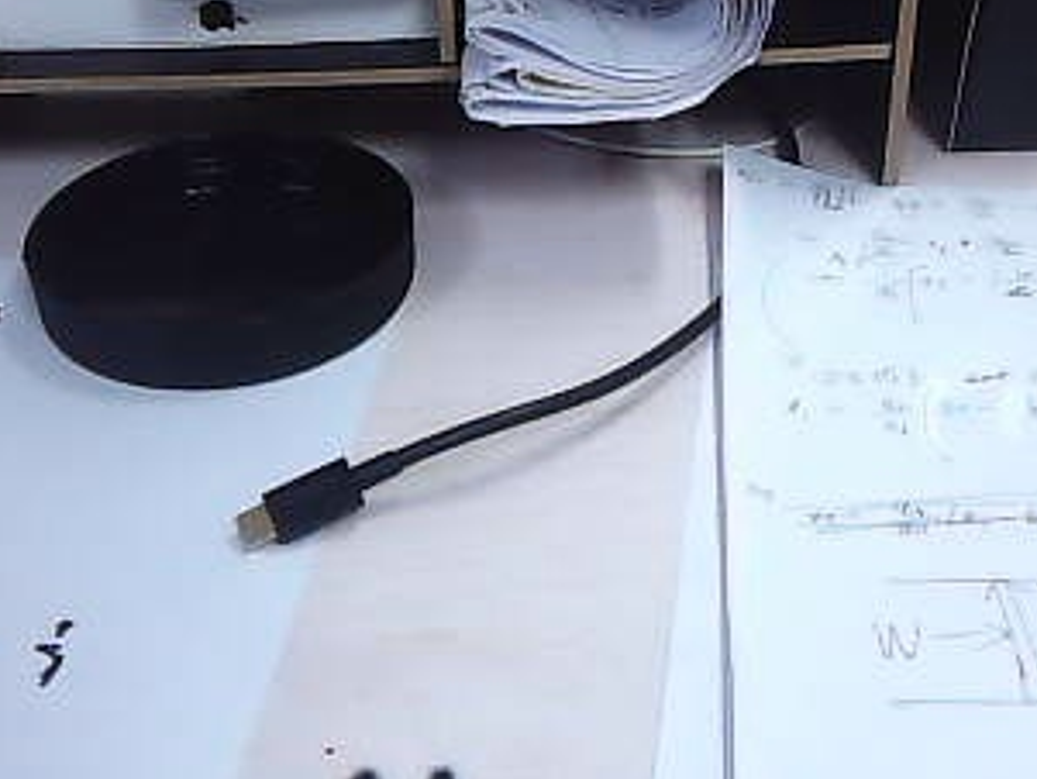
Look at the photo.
the black round lid broader than 2 in Yes
